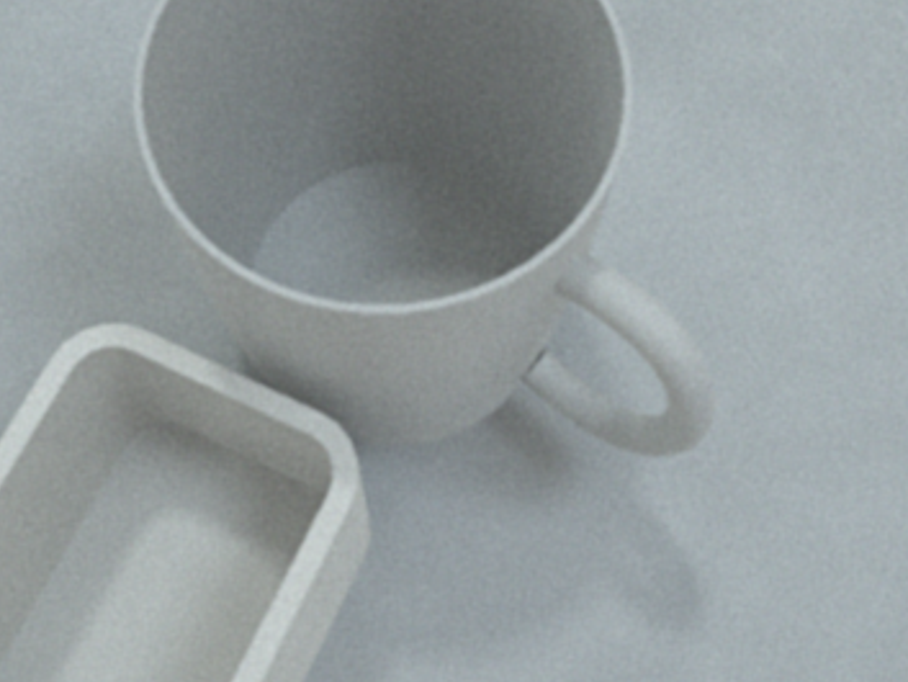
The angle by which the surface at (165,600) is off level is 0 degrees.
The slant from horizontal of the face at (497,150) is 85 degrees.
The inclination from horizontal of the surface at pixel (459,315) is 90 degrees.
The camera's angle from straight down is 19 degrees.
